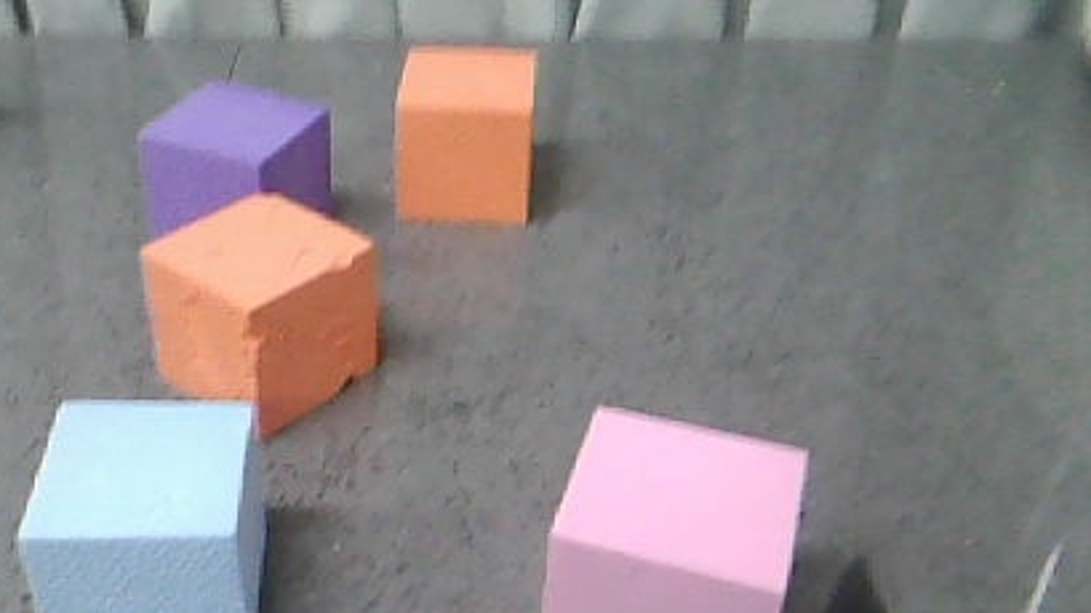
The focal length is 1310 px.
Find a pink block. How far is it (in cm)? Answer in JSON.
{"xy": [676, 521], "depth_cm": 35.7}
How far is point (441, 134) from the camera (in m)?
0.572
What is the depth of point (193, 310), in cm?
46.5
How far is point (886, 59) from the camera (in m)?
0.738
